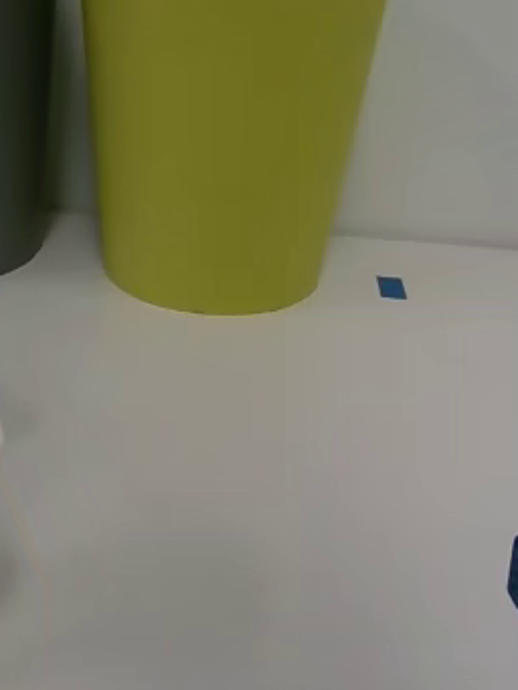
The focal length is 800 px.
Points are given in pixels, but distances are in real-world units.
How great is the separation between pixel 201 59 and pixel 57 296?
18.5 centimetres

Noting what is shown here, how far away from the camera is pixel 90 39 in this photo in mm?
470

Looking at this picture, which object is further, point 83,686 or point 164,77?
point 164,77

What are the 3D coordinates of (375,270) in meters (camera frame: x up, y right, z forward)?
(0.058, 0.089, 0.614)

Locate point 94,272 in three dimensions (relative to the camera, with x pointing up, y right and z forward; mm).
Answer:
(52, -118, 564)

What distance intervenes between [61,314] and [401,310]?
0.230 m

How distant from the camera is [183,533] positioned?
1.102ft

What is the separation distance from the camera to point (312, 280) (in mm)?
559

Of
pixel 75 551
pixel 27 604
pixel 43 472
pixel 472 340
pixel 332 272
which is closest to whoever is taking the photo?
pixel 27 604

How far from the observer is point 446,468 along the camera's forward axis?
0.398 metres

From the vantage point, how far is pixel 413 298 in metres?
0.574

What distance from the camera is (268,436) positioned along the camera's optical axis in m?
0.407

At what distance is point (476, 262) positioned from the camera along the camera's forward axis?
65.2 centimetres

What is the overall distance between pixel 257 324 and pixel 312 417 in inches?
4.26

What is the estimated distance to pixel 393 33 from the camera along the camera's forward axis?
60.2cm

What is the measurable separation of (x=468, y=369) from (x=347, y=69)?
0.193 metres

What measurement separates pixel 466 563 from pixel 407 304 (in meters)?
0.258

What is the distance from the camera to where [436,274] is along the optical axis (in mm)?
622

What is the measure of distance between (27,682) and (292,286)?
0.328 m

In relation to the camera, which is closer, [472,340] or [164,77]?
[164,77]

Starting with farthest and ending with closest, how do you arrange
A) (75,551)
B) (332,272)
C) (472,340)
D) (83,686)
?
(332,272), (472,340), (75,551), (83,686)

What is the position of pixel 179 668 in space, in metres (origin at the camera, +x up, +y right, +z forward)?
(-0.113, -0.028, 0.276)

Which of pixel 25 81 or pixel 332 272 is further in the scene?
pixel 332 272
